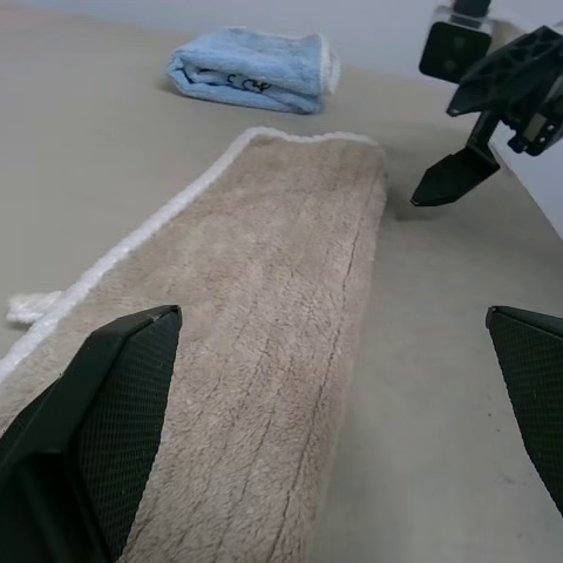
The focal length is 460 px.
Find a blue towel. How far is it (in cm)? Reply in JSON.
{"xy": [232, 65], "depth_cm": 43.3}
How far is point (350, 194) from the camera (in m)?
0.30
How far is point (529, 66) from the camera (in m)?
0.23
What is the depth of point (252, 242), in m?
0.24
